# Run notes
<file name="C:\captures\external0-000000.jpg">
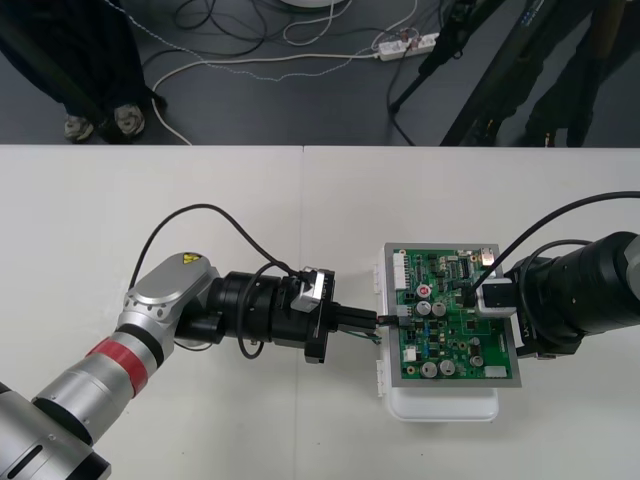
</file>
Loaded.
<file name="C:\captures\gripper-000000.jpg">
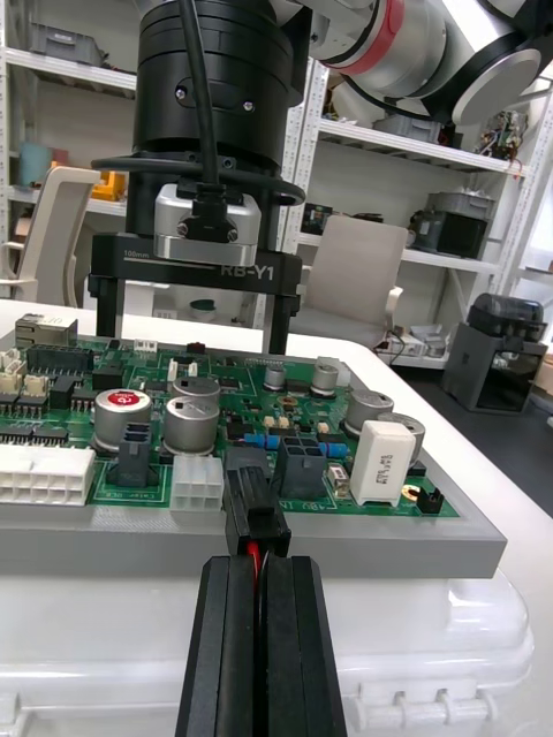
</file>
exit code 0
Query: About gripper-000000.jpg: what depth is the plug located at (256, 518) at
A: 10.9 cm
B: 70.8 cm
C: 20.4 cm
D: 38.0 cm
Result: A
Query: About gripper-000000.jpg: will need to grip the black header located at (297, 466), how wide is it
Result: 1.6 cm.
